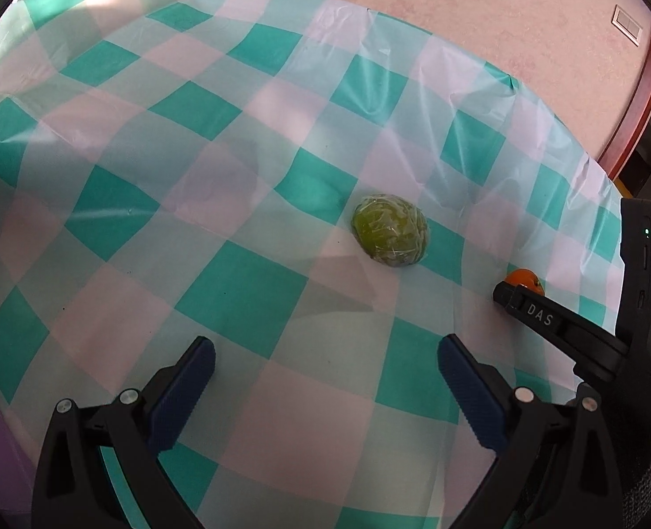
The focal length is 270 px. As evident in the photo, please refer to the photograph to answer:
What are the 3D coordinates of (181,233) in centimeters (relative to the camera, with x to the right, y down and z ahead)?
(-9.2, -1.9, 15.6)

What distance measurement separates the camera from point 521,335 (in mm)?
188

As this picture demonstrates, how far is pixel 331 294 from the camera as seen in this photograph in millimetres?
161

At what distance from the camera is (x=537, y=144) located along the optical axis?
19.2cm

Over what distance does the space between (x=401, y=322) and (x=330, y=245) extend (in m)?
0.07

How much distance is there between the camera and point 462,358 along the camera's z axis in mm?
87

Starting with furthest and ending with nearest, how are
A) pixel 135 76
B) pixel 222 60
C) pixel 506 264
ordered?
pixel 506 264 > pixel 222 60 > pixel 135 76

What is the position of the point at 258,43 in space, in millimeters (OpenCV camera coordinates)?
(-67, -218, 197)

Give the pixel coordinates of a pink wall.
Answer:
(483, 16)

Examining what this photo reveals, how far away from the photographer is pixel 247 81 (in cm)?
19.5

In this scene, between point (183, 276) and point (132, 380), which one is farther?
point (183, 276)

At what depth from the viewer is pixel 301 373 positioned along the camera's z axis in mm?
126

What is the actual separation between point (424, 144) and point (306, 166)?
0.11 meters

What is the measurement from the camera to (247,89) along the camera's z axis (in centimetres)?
19.4

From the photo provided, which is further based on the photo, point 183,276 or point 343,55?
point 343,55

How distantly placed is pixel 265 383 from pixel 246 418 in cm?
2.0

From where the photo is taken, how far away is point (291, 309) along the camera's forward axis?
5.80 inches

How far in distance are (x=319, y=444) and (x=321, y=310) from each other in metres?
0.07

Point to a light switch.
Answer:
[627,25]

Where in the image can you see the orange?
(523, 278)
